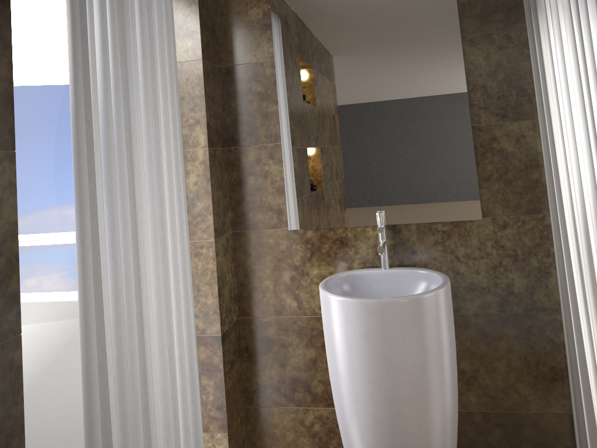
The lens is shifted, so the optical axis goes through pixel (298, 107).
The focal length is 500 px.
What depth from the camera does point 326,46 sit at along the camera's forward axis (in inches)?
83.2

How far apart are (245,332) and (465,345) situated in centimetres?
88

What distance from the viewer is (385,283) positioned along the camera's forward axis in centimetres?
194

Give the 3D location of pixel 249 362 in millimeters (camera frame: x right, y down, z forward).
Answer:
(-205, 1058, 2096)

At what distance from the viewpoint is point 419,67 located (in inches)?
79.8

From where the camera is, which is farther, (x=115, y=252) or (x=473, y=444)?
(x=473, y=444)

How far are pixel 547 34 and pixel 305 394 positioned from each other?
1.71 meters

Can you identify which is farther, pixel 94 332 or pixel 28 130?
pixel 28 130

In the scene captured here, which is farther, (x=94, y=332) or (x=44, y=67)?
(x=44, y=67)

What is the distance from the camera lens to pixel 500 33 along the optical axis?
198 cm

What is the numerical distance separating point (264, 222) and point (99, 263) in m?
1.03

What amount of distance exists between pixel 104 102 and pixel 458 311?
1520 mm

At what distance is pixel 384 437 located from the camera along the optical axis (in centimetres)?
156

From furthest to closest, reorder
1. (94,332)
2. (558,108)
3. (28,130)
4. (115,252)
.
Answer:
1. (28,130)
2. (558,108)
3. (115,252)
4. (94,332)

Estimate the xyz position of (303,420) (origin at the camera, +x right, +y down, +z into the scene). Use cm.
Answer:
(2, 126, 203)

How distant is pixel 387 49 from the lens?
6.76 feet

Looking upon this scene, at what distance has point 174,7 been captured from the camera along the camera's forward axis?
2065 mm

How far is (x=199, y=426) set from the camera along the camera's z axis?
1.54 metres

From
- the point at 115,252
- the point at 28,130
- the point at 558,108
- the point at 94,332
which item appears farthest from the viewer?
the point at 28,130

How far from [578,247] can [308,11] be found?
1.37 metres

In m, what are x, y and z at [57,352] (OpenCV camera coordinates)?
(-0.93, 0.94, 1.95)

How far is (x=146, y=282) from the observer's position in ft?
4.53

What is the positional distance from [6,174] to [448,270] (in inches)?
62.5
